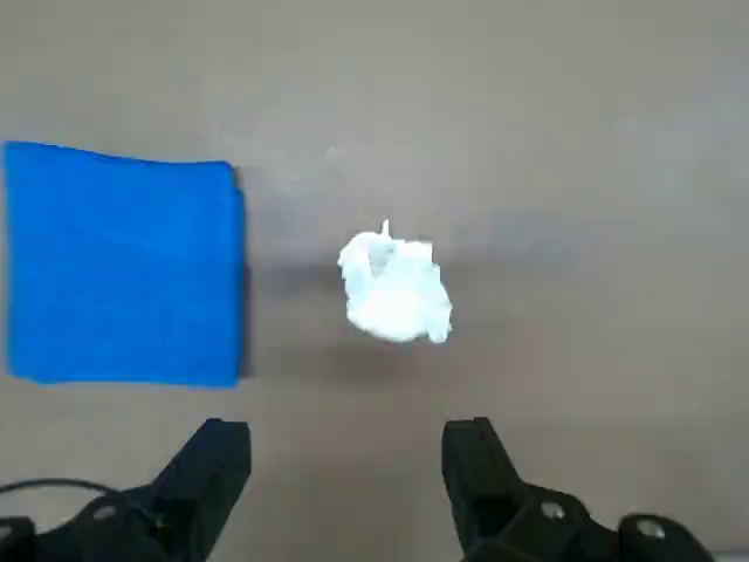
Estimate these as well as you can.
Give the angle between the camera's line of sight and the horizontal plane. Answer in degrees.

81

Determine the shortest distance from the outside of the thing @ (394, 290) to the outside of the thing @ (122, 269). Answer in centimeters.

7.8

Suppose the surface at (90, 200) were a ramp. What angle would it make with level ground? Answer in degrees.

3

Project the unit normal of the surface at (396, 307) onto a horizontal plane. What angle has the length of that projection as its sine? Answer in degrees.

8

